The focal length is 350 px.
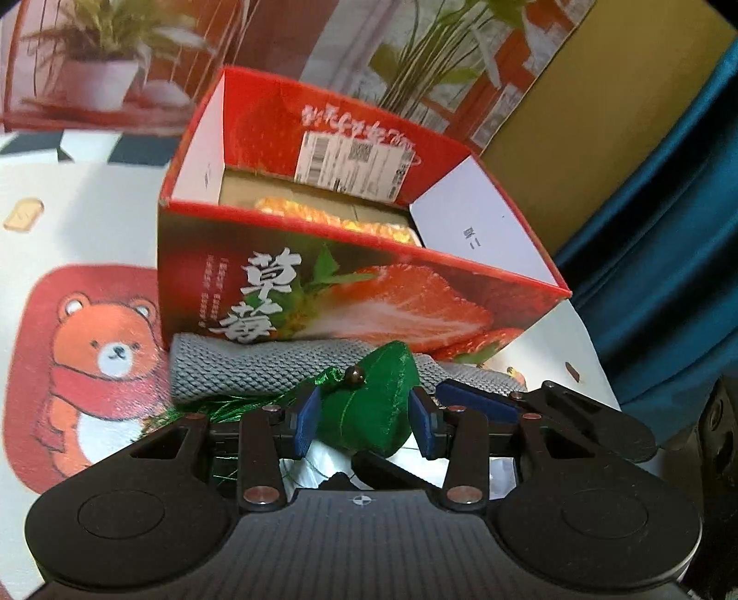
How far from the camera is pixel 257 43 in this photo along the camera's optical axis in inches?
14.43

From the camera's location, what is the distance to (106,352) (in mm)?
180

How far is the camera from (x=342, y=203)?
396mm

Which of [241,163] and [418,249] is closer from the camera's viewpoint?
[418,249]

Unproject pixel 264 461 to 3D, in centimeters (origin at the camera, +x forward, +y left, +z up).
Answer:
(7.0, 2.3, -3.5)

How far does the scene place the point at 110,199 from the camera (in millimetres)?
248

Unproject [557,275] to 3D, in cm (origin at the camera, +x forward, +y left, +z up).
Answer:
(27.2, -17.0, 2.9)

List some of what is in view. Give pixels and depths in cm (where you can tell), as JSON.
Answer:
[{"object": "strawberry box", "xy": [350, 296], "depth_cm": 19.3}, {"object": "green stuffed zongzi charm", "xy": [369, 406]}]

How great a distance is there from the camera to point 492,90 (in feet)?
1.666

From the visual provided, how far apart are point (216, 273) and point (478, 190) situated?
1.012 feet

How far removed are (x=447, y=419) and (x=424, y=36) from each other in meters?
0.558

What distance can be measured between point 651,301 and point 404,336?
494mm

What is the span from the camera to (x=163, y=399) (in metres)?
0.185

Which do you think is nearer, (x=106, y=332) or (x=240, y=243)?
(x=240, y=243)

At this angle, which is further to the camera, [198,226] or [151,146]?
[151,146]

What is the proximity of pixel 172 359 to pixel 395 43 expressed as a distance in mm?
527

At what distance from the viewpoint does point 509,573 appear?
3.8cm

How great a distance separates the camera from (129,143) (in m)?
0.306
